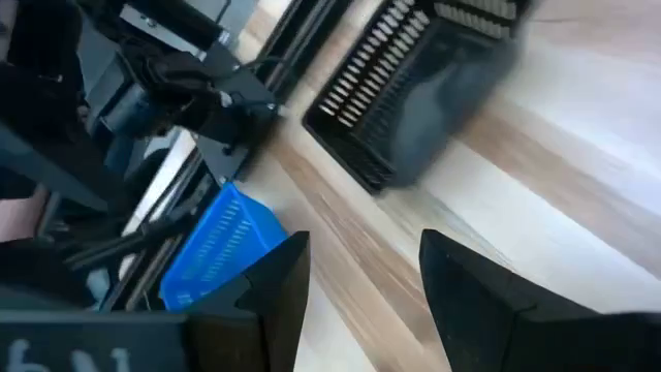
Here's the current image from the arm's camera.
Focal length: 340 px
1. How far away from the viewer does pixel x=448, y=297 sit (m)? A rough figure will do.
About 0.08 m
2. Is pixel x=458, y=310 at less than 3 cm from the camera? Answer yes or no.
No
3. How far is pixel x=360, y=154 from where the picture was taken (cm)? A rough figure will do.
About 29 cm
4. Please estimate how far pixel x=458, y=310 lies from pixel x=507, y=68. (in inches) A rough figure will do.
About 9 in
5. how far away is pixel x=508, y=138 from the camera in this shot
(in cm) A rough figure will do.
About 24 cm
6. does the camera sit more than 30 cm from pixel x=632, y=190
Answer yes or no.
No
